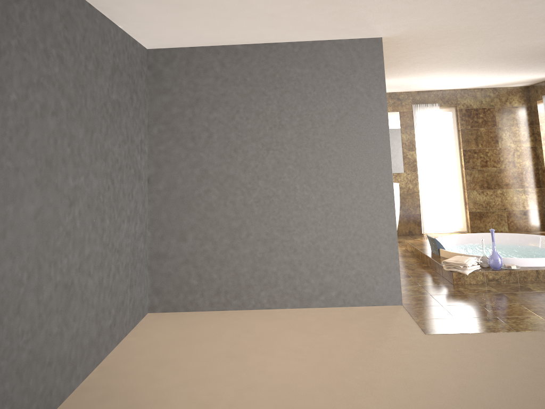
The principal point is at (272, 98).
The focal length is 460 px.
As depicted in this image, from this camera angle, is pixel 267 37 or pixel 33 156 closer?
pixel 33 156

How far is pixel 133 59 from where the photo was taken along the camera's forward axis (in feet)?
13.7

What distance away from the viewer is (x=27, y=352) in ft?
7.68

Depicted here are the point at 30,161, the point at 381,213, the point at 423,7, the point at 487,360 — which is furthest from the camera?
the point at 381,213

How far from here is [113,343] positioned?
11.2ft

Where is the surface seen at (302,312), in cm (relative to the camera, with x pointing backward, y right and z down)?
(-407, 27, 190)

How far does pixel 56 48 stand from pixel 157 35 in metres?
1.43

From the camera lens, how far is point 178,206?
437cm

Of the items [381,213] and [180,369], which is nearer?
[180,369]

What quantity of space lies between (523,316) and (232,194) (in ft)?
8.68

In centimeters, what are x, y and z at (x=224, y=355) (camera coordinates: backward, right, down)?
(-323, -33, 180)

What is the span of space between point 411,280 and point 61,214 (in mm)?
3792

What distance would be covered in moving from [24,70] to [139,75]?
6.18 feet

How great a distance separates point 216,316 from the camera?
4067mm

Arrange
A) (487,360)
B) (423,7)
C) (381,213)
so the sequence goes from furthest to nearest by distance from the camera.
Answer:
(381,213) → (423,7) → (487,360)

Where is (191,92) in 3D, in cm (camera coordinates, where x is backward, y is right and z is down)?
(-452, -80, -6)

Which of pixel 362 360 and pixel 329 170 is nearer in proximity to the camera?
pixel 362 360

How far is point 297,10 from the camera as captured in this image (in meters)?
3.62

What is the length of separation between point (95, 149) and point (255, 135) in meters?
1.60

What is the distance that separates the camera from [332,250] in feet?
14.0

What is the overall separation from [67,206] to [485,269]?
419 centimetres

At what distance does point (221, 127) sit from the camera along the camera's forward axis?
14.6 ft

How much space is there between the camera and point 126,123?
392cm
